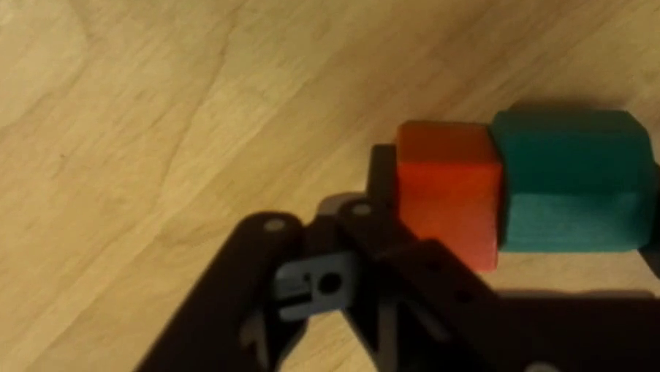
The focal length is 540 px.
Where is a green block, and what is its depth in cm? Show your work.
Position in the image: (577, 153)
Edges: (505, 181), (656, 181)
Size in the image = 656 - 505 = 151 px
Actual size ≈ 3.8 cm
Distance from the camera = focal length × actual size / size in the image = 540 × 3.8 / 151 = 13.6 cm
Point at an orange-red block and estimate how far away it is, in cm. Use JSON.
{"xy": [447, 153], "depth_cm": 14.5}
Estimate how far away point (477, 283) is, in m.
0.090
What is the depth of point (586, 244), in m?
0.140
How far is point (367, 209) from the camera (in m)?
0.121
